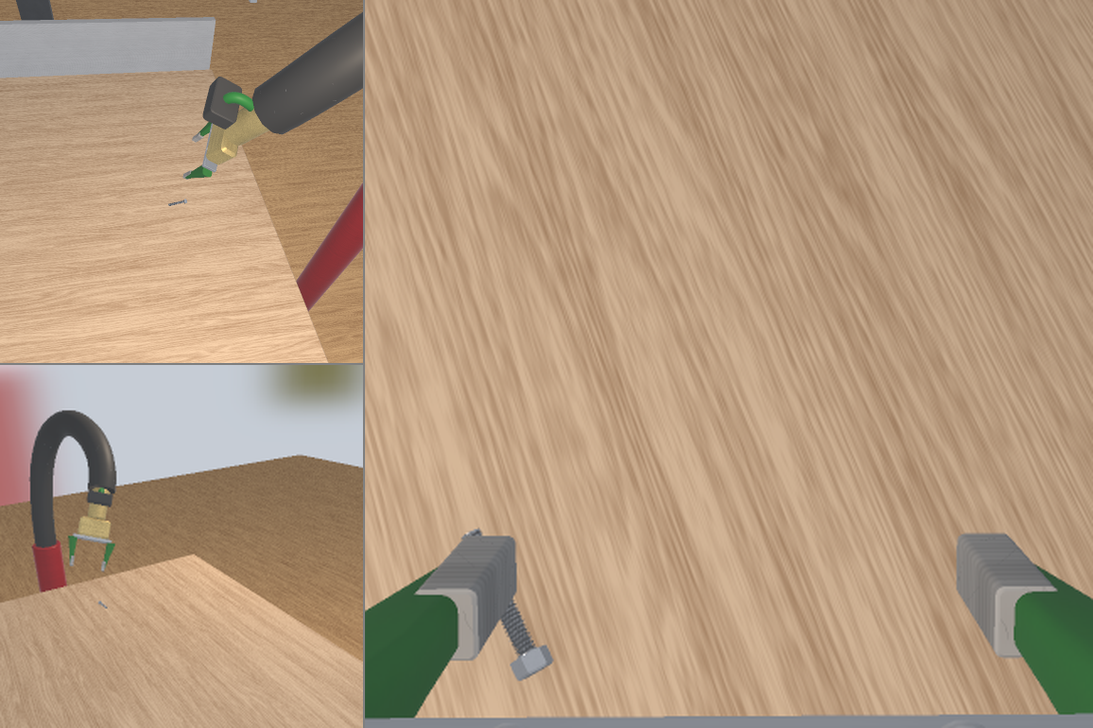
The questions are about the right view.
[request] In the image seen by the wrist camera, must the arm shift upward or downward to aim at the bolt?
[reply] down
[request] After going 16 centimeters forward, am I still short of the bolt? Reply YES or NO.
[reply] NO
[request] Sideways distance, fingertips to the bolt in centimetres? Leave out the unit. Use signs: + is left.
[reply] +4.9
